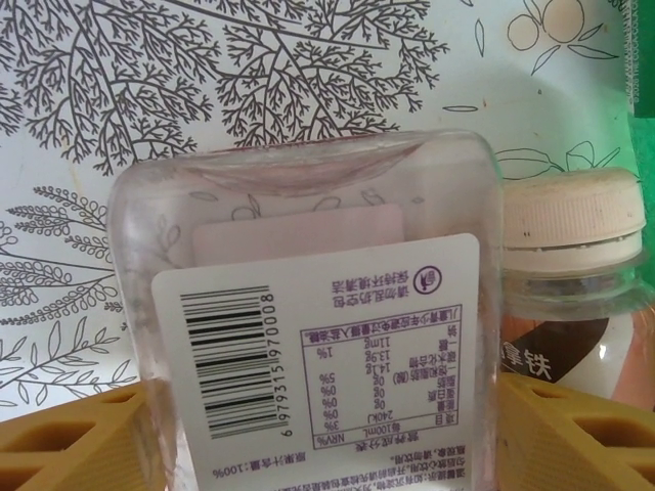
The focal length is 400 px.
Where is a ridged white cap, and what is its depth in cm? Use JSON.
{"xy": [578, 220], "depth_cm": 8.1}
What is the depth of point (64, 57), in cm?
8.6
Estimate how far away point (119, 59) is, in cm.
8.7
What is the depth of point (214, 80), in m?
0.09
